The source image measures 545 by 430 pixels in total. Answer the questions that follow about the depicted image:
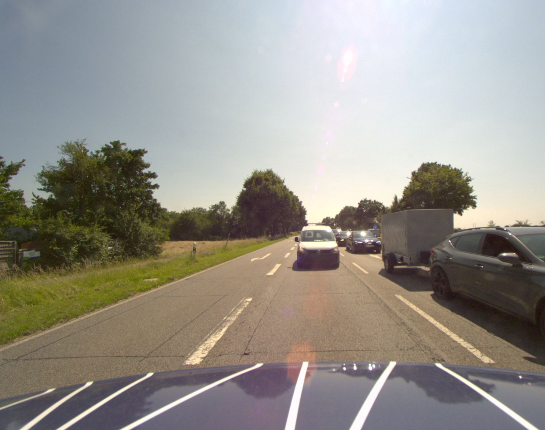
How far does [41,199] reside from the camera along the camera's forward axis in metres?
27.4

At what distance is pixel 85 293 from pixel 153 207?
19.7m

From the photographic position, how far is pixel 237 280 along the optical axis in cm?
908

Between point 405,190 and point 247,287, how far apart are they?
41.4 meters

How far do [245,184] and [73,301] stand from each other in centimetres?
4409

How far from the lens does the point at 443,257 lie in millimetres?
4896

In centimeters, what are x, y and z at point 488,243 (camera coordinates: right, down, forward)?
(365, 46, 389)

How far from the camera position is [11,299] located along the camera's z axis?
690 centimetres

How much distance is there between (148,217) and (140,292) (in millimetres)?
20352

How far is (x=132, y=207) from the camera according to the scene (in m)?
26.0

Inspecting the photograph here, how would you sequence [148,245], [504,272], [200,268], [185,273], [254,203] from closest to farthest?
[504,272] < [185,273] < [200,268] < [148,245] < [254,203]

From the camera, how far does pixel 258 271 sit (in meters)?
10.9

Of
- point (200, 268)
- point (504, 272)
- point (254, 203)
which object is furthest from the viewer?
point (254, 203)

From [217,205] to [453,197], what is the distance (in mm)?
57658

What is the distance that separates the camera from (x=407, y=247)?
7138 millimetres

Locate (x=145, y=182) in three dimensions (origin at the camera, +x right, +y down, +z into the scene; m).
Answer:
(-11.69, -2.94, 26.62)

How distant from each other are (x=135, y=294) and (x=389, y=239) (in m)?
7.96

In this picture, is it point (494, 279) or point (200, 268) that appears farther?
point (200, 268)

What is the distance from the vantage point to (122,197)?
2465 cm

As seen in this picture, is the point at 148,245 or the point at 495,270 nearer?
the point at 495,270

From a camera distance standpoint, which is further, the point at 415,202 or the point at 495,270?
the point at 415,202

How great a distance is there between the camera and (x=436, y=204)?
117 feet

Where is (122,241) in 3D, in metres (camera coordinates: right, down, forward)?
(-11.32, 2.10, 21.56)
